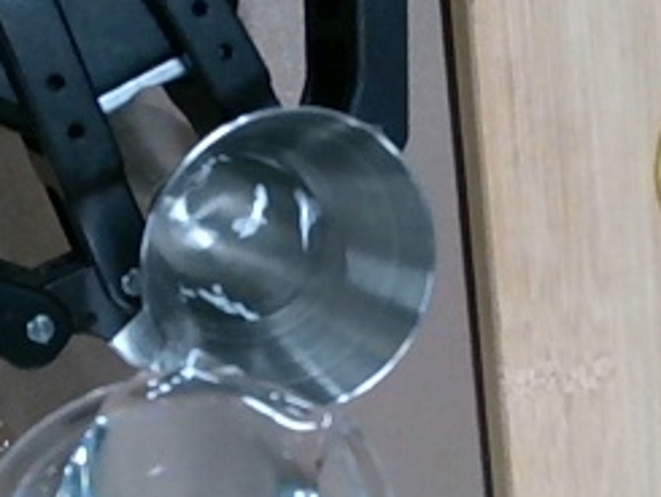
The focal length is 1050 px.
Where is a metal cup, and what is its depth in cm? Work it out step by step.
Pixel: (290, 239)
Edge pixels: (150, 218), (432, 280)
Span in pixels = √((432 − 150)² + (280 − 218)²) = 289 px
True span ≈ 4.4 cm
Depth = focal length × true span ÷ span in pixels = 1050 × 4.4 ÷ 289 = 16.0 cm
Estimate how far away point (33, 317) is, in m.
0.168
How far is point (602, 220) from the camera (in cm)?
29.7
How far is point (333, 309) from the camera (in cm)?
16.9
